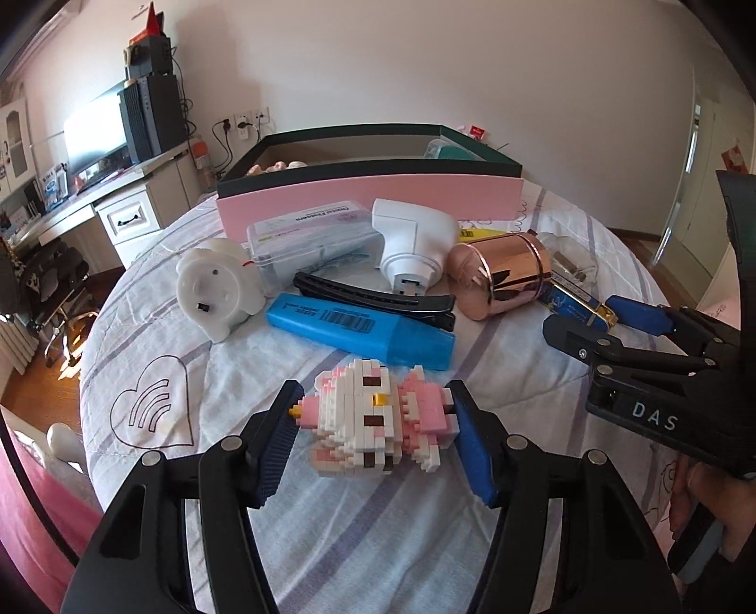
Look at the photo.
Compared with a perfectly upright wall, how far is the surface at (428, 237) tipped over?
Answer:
49°
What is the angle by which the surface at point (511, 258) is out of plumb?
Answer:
65°
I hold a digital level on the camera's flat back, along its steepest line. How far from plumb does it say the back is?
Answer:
43°
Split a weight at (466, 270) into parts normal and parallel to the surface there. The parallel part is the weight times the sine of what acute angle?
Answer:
86°
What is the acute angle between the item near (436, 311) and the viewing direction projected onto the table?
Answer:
69°
